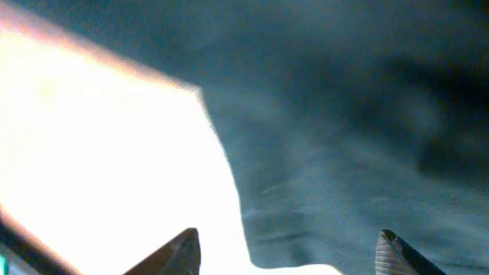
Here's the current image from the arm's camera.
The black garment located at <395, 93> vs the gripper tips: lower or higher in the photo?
Higher
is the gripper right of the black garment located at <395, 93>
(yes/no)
No
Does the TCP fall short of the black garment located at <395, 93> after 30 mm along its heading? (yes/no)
Yes
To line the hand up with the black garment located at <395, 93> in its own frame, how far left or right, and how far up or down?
50 mm to the right; 34 mm up
